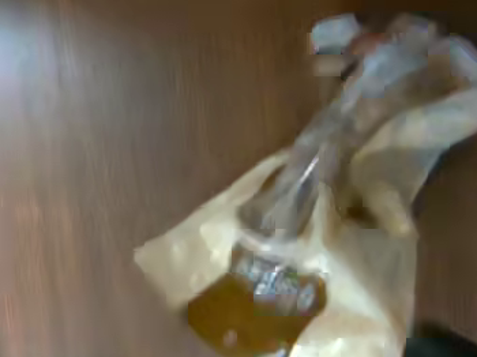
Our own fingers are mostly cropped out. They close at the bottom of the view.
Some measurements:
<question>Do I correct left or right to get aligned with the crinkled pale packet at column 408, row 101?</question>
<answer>right</answer>
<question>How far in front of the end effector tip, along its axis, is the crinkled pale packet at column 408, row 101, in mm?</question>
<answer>159</answer>
